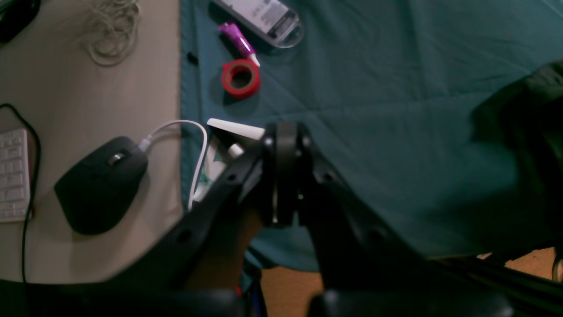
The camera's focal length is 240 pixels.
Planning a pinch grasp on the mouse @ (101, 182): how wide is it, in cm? roughly 7.7 cm
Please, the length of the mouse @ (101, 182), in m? roughly 0.114 m
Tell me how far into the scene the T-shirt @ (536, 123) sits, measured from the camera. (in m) roughly 0.260 m
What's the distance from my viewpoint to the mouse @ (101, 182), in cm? roughly 27.0 cm
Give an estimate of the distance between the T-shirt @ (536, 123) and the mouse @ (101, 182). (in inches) roughly 19.4 in
